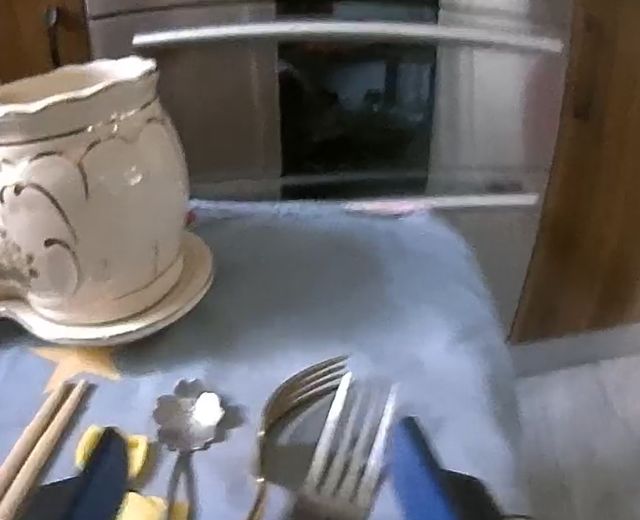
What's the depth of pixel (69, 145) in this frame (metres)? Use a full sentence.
Pixel (69, 145) sits 0.160 m from the camera.
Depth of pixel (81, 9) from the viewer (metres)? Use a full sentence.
The depth of pixel (81, 9) is 0.453 m.
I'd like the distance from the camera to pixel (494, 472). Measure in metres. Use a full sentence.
Relative to the camera, pixel (494, 472) sits at a depth of 0.164 m.
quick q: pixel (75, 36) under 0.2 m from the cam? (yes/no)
no
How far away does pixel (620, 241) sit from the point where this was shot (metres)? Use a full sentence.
Pixel (620, 241) lies at roughly 0.789 m from the camera.
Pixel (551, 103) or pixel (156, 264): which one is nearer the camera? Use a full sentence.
Looking at pixel (551, 103) and pixel (156, 264), what sits nearer the lens is pixel (156, 264).
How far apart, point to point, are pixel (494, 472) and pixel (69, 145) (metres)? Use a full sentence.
distance from pixel (494, 472) to pixel (69, 145) is roughly 0.190 m
